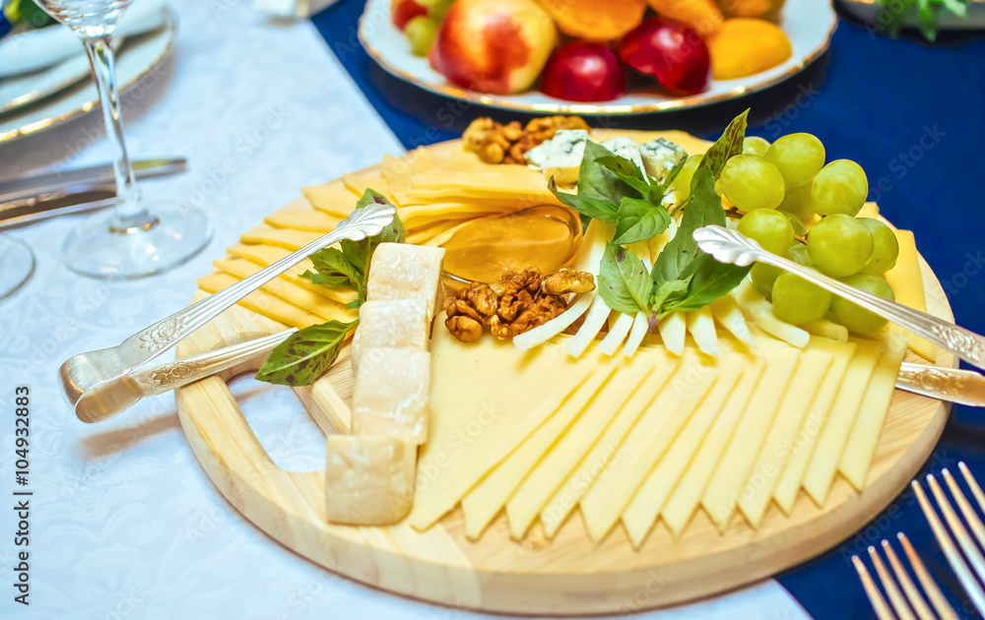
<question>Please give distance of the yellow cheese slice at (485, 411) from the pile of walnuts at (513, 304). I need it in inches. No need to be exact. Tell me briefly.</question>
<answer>Around 2 inches.</answer>
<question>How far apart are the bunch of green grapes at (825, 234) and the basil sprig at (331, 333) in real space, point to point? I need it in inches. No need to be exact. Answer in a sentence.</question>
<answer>It's about 8 inches.</answer>
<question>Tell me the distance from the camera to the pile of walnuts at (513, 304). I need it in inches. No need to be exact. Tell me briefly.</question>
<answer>Depth: 17 inches.</answer>
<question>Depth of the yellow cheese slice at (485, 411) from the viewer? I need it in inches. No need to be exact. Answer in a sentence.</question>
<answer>That's 16 inches.</answer>
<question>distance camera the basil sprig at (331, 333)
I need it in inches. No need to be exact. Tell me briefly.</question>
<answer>Roughly 17 inches from the viewpoint.</answer>
